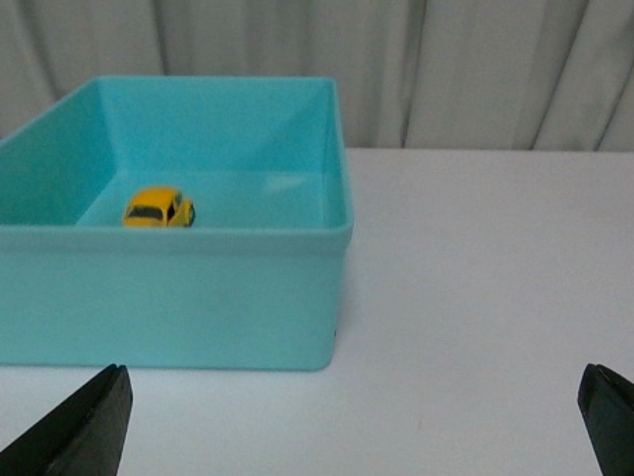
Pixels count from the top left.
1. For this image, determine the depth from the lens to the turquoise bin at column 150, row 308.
About 32.0 cm.
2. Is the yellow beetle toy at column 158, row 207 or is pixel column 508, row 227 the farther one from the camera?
Pixel column 508, row 227.
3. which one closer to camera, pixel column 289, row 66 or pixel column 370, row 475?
Pixel column 370, row 475.
